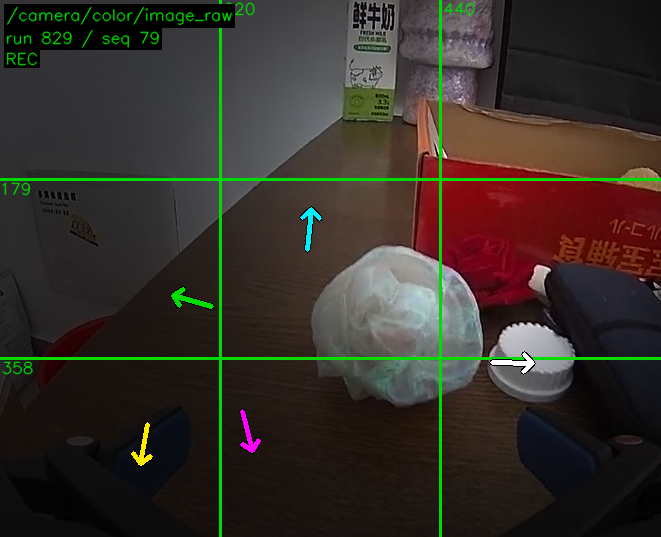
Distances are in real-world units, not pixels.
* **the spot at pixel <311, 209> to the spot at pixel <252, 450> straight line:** 244 mm
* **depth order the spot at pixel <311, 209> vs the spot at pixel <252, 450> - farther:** the spot at pixel <311, 209>
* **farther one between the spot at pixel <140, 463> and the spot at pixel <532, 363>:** the spot at pixel <532, 363>
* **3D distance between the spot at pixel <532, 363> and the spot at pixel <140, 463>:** 163 mm
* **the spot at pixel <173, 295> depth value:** 280 mm
